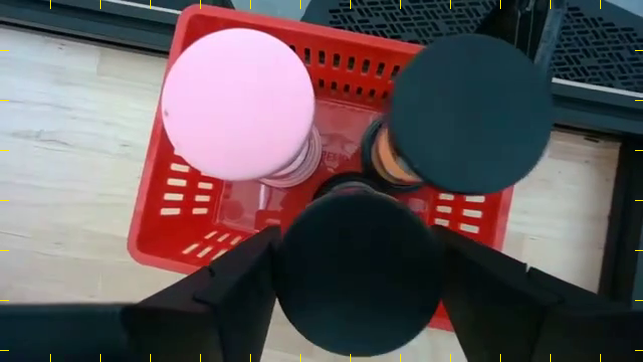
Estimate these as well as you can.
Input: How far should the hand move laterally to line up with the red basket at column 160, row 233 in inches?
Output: left 3.3
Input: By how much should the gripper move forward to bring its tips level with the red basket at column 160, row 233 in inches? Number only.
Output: 1.3
